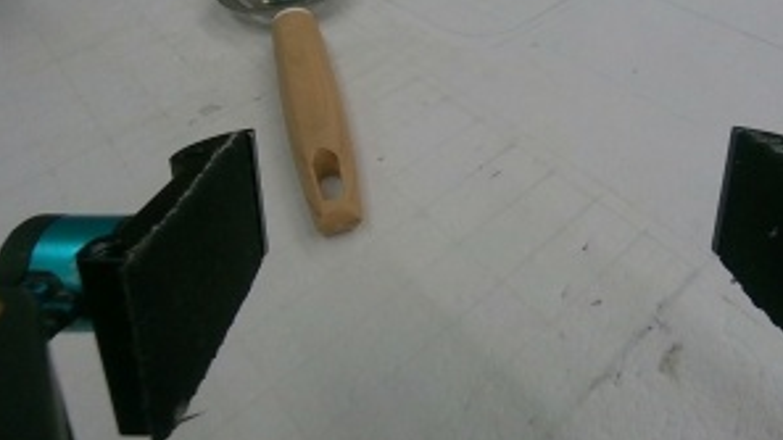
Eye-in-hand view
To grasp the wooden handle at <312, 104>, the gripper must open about 0.8in.
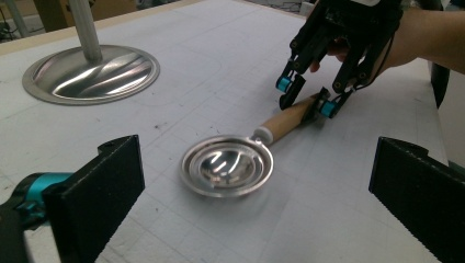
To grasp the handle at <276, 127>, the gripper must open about 0.8in.
